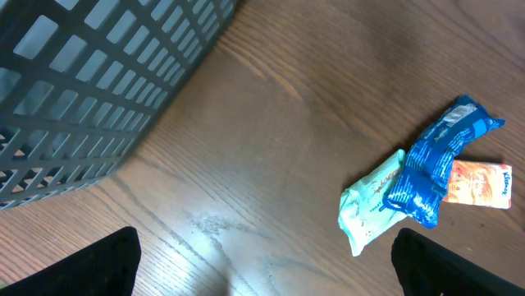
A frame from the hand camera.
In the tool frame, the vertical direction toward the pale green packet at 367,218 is down.
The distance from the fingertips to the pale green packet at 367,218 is 27 cm.
